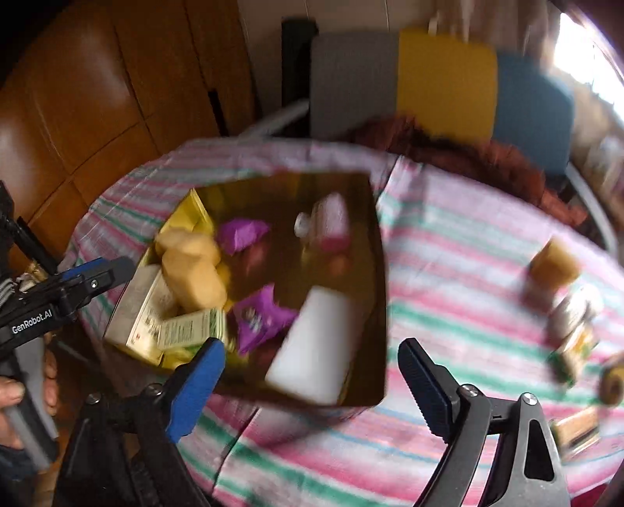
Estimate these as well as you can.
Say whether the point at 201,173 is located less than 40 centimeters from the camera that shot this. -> Nope
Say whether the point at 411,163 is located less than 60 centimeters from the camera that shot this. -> Yep
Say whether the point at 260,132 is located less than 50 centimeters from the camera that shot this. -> Nope
